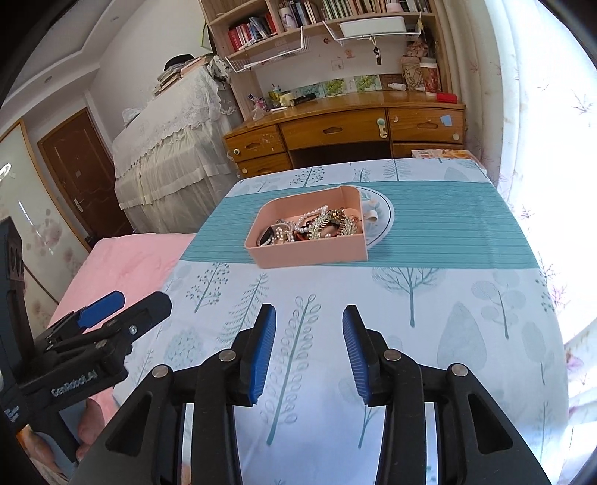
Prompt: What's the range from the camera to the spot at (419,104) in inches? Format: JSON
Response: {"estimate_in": 29.2}

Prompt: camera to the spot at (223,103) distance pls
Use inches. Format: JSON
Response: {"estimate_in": 44.0}

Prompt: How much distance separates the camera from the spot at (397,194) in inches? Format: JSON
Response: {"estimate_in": 16.7}

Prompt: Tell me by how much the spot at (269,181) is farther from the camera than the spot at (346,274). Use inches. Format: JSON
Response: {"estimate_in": 11.2}

